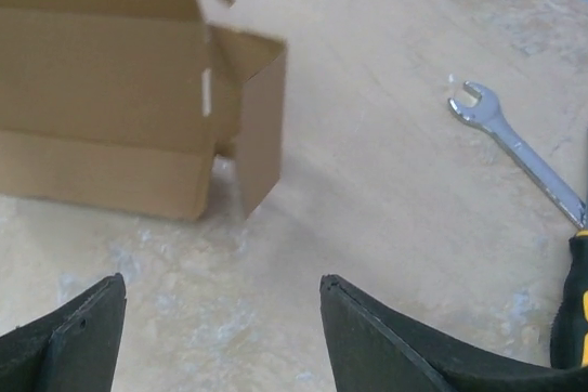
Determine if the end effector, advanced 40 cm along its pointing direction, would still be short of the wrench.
no
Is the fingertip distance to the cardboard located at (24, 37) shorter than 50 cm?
yes
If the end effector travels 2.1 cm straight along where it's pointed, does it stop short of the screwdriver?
yes
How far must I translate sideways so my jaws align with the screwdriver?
The TCP must translate sideways to align with the screwdriver, by 19.4 cm to the right.
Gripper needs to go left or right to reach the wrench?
With the gripper as reference, the wrench sits to the right.
